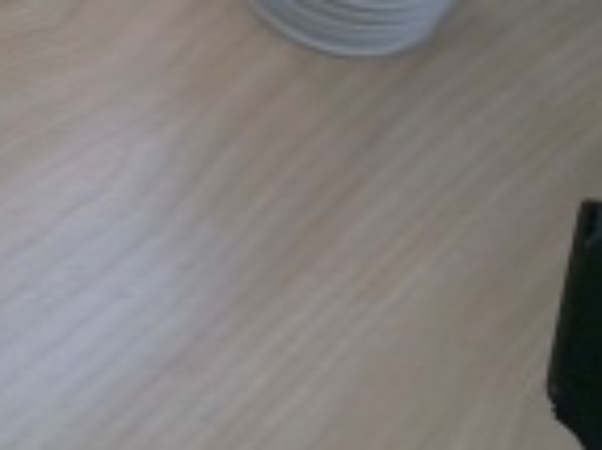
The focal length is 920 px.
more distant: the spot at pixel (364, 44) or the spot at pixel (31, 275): the spot at pixel (364, 44)
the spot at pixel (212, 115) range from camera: 26.7cm
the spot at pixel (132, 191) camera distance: 24.7cm
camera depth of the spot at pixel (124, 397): 21.9cm
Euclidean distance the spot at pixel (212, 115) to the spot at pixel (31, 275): 7.4cm
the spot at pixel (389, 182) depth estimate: 27.4cm
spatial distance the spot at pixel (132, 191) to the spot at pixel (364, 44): 8.9cm
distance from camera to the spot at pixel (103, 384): 21.9cm
